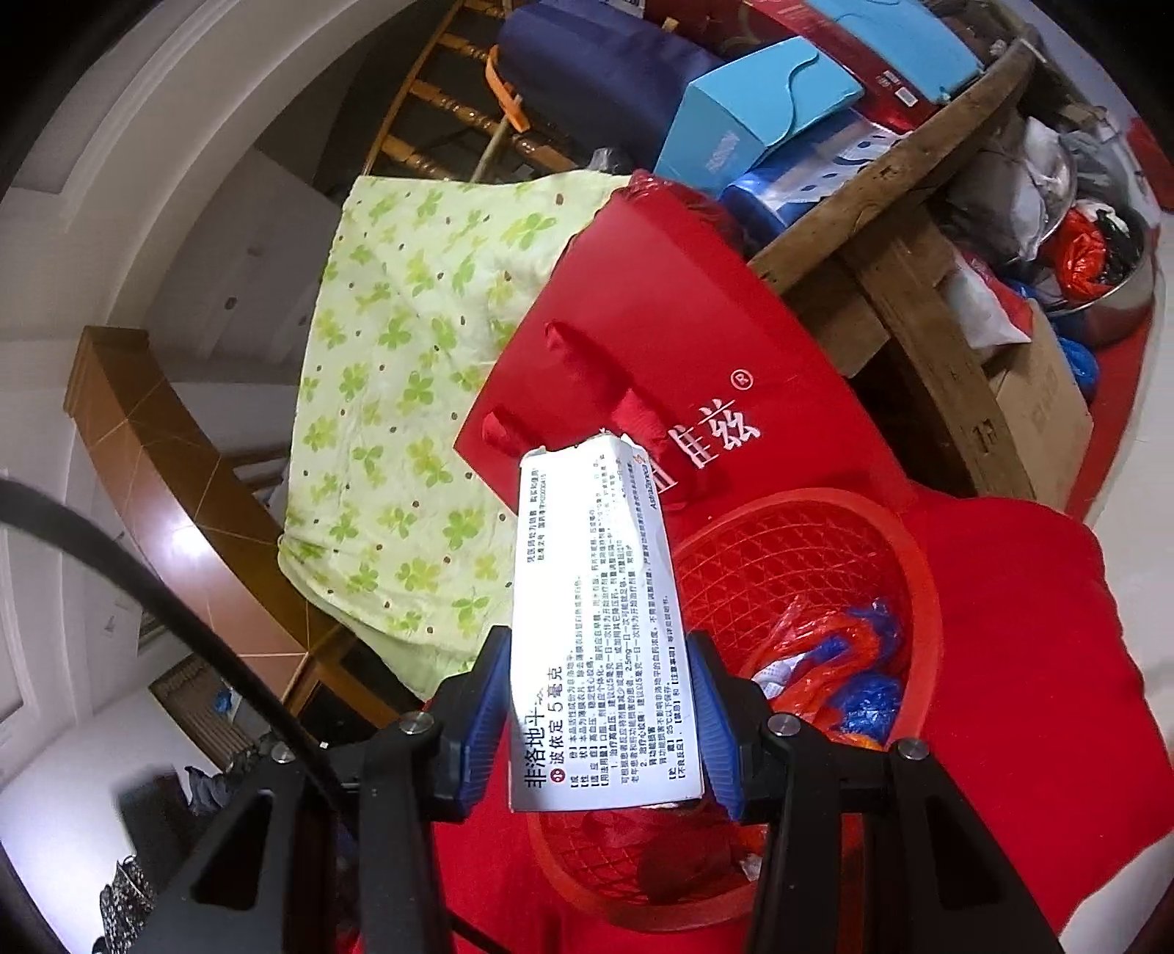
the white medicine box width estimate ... 1.7 inches
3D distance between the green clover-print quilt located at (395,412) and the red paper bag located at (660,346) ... 41.9 inches
